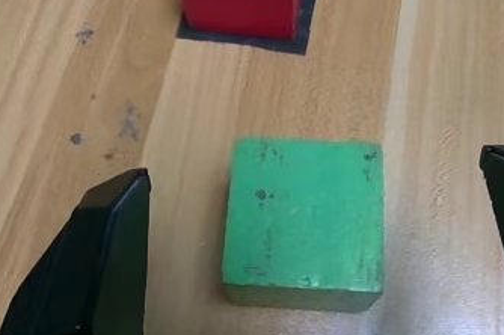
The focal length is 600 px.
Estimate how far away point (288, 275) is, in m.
0.156
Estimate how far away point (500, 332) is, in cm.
18.0
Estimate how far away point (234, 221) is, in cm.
16.2
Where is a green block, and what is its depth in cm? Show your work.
Pixel: (307, 204)
Edge pixels: (226, 222), (381, 227)
Size in pixels = sqrt((381 - 226)^2 + (227 - 222)^2) = 155 px
Real size ≈ 4.2 cm
Distance = focal length * real size / size in pixels = 600 * 4.2 / 155 = 16.3 cm
